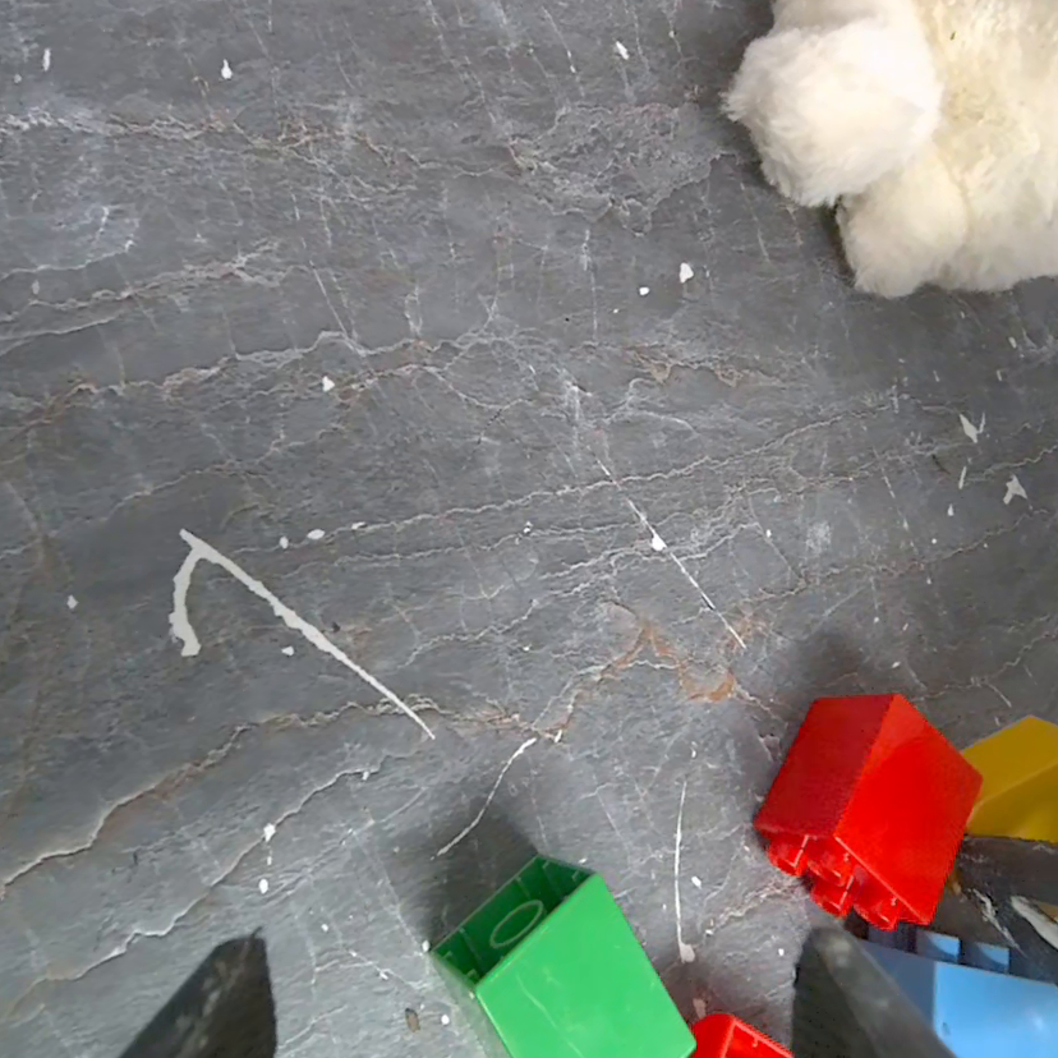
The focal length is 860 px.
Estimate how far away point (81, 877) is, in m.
0.167
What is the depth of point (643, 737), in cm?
21.7
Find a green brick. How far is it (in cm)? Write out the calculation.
Pixel: (570, 1011)
Edge pixels: (503, 1053), (651, 964)
Apparent size = sqrt((651 - 503)^2 + (1053 - 964)^2) = 173 px
Actual size ≈ 3.3 cm
Distance from the camera = focal length * actual size / apparent size = 860 * 3.3 / 173 = 16.4 cm
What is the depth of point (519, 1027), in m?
0.161
